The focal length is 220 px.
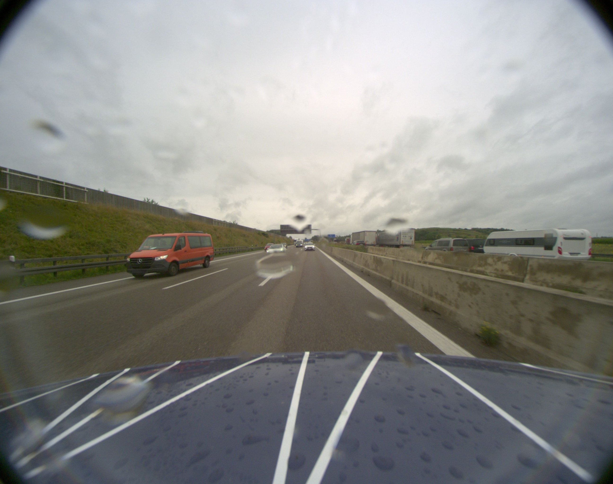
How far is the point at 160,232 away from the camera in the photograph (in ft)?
92.5

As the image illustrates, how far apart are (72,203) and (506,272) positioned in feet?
110

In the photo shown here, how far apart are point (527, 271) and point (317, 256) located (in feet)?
59.2

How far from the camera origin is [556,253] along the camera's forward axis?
14.8 metres

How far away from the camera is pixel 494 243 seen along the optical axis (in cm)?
1943

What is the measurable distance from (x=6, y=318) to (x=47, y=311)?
663mm

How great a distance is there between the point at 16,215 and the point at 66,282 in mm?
10994

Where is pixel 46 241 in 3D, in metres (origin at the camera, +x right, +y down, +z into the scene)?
(-18.73, -0.21, 15.44)

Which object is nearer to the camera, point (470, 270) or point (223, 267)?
point (470, 270)

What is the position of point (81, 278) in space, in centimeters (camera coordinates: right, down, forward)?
(-1272, 191, 1210)

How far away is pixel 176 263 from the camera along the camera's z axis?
447 inches

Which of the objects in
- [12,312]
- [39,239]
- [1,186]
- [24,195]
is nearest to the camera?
[12,312]

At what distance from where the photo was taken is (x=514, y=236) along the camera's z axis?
57.8ft

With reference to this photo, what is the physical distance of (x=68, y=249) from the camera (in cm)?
1594

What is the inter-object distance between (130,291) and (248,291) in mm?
4733

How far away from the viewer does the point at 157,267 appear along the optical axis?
33.8 ft

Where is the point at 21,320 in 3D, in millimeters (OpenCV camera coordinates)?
(-7009, 1856, 5280)

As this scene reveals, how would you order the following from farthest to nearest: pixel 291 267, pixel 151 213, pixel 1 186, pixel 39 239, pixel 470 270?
pixel 151 213 → pixel 1 186 → pixel 39 239 → pixel 291 267 → pixel 470 270

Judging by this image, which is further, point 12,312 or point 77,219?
point 77,219

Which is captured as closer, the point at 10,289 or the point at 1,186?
the point at 10,289

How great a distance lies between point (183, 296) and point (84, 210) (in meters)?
24.1

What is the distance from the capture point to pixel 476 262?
849 centimetres

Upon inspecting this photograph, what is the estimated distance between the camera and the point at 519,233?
1723 centimetres
